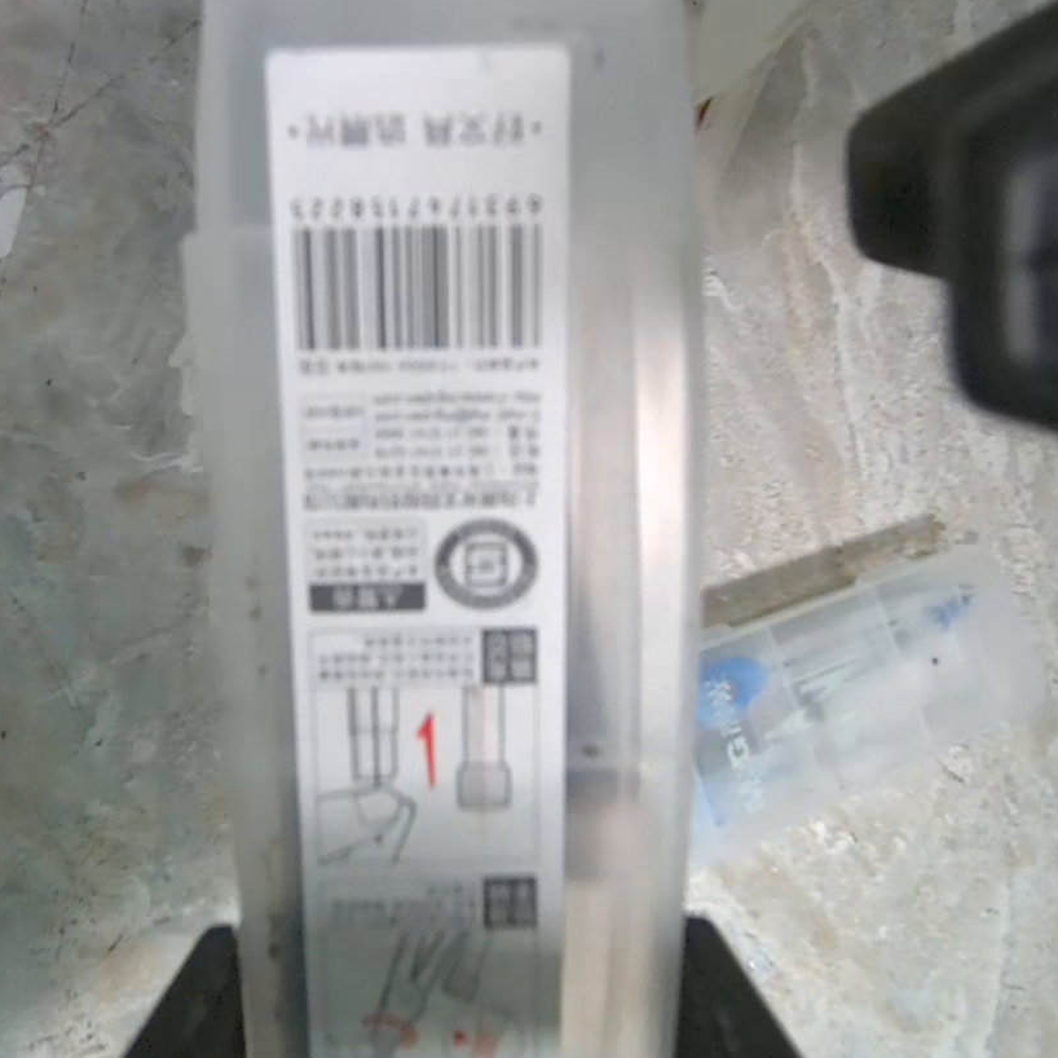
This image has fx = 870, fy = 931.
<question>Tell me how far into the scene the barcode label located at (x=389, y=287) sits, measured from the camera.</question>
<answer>2.9 inches</answer>
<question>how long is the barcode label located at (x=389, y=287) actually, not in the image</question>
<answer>0.8 inches</answer>
